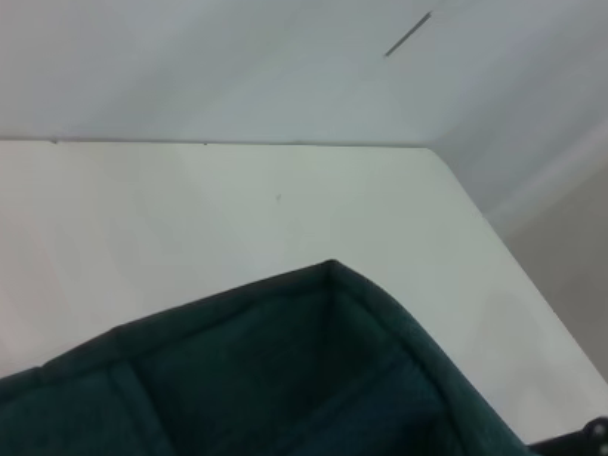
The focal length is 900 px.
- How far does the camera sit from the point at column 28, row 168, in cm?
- It's about 47 centimeters away.
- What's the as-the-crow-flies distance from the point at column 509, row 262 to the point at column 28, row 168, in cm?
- 53 centimeters or so.
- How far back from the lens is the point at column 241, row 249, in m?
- Around 0.56 meters.
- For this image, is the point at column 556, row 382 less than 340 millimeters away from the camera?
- no
